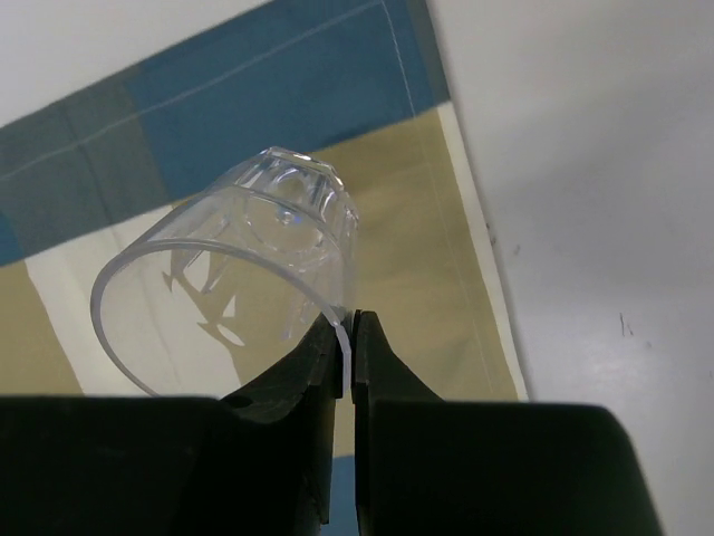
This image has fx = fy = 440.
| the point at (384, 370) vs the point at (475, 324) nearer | the point at (384, 370) |
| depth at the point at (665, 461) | 256 millimeters |
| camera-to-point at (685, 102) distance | 215 millimeters |
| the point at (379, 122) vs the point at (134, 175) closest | the point at (379, 122) |
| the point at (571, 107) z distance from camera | 226 millimeters |
